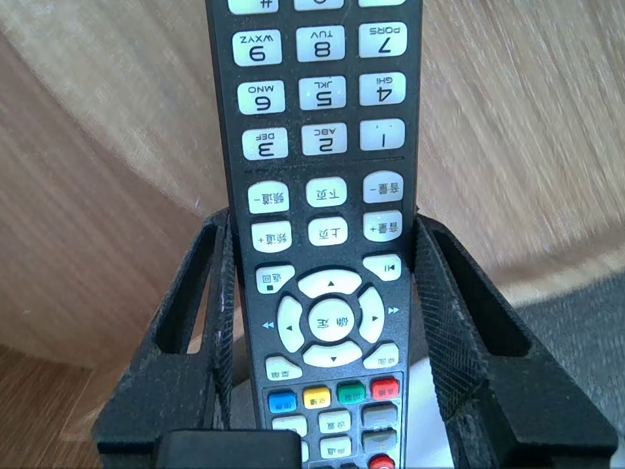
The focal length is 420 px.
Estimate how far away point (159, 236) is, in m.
0.269
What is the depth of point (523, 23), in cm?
16.0
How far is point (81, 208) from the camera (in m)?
0.259
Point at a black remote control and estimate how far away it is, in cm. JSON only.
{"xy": [318, 57], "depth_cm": 9.6}
